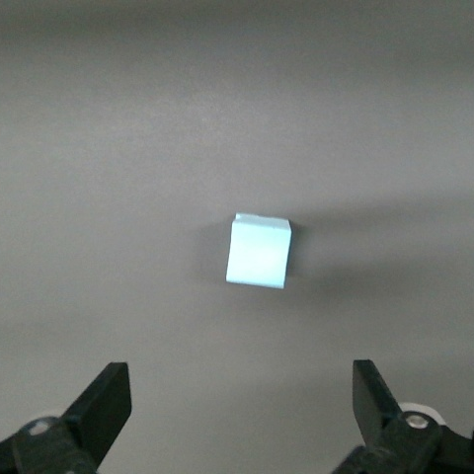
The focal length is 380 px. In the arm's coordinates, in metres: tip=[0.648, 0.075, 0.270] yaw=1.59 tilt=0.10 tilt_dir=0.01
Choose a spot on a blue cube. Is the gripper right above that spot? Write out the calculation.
Blue cube: at (261, 252)
Spot straight below the gripper: (256, 266)
Gap right in the picture: about 0.005 m
Gap up in the picture: about 0.014 m
Picture right, in the arm's axes = (cos(yaw), sin(yaw)) = (cos(1.59), sin(1.59)) = (-0.019, 1.000)
Picture up, in the arm's axes = (-sin(yaw), cos(yaw)) = (-1.000, -0.019)
Move = gap right * picture right + gap up * picture up = 0.005 * (-0.019, 1.000) + 0.014 * (-1.000, -0.019) = (-0.014, 0.005) m
New position = tip + move = (0.648, 0.075) + (-0.014, 0.005) = (0.634, 0.080) m
Distance to move = sqrt((-0.014)^2 + 0.005^2) = 0.015 m
Lined up (within 0.02 m)? 0.015 < 0.02, so yes
